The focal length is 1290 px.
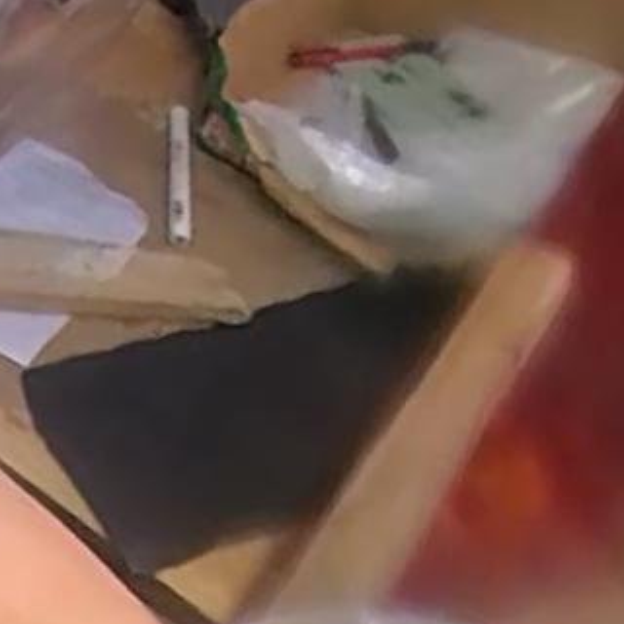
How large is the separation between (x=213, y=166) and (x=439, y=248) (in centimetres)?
21.5

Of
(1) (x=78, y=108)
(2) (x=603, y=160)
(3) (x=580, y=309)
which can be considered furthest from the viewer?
(1) (x=78, y=108)

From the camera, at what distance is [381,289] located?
88.1cm

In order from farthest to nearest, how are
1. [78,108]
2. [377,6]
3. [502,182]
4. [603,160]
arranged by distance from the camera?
[377,6]
[78,108]
[502,182]
[603,160]

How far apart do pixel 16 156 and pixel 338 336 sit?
294mm

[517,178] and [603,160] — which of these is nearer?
[603,160]

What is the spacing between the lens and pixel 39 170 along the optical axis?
3.108ft

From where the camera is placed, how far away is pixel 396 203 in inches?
34.41

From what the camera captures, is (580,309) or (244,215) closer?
(580,309)

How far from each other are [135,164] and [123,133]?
0.153 ft

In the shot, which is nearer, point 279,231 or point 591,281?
point 591,281

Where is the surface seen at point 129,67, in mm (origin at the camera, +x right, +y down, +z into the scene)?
(-152, -204, 1061)

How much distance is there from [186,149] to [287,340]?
0.193 m

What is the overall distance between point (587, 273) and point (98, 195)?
36.6 centimetres

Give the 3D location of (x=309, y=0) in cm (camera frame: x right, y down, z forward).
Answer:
(-0.1, -27.8, 114.2)

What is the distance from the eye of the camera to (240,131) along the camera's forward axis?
0.925 meters

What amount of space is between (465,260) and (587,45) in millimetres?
275

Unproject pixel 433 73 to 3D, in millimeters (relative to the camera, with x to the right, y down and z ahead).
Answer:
(101, -198, 1072)

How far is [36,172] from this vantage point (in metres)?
0.946

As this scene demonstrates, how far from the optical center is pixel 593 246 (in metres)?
0.760

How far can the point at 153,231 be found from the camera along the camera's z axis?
0.923m

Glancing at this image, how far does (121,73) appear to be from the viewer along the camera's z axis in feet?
3.418

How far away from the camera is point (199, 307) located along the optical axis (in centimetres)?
86.7
